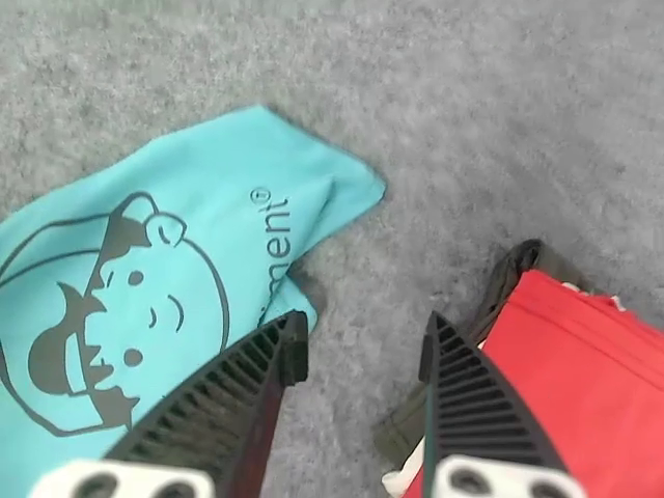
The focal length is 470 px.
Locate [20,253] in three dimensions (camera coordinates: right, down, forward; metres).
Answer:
(-0.178, 0.002, 0.260)

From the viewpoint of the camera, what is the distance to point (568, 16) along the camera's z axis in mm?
314

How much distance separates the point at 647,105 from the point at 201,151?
0.972 feet

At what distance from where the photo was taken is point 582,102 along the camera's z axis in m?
0.31

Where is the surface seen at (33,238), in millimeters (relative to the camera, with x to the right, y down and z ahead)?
(-171, -6, 261)

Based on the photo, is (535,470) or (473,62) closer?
(535,470)

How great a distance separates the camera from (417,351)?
29.2 cm

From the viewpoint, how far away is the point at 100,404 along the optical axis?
267 millimetres

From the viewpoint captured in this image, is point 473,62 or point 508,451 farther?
point 473,62

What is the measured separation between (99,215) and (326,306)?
141 millimetres

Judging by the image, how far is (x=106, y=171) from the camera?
26.8 centimetres

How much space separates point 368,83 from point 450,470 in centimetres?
25.9

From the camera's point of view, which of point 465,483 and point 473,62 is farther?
point 473,62

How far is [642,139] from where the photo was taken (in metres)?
0.32

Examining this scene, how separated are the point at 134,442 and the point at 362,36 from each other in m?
0.28

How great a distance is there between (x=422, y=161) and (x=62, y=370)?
0.24 meters

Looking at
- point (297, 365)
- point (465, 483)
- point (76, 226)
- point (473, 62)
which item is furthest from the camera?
point (473, 62)

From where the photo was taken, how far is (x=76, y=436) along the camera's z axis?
0.27 meters

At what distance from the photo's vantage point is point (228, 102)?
0.28 m

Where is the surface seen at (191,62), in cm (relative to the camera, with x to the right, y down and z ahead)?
(-9.0, -11.2, 28.1)

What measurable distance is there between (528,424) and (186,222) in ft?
0.75

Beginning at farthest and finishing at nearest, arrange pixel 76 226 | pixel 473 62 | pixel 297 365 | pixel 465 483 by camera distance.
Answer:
pixel 473 62 > pixel 76 226 > pixel 297 365 > pixel 465 483

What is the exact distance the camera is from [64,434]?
26.6 centimetres
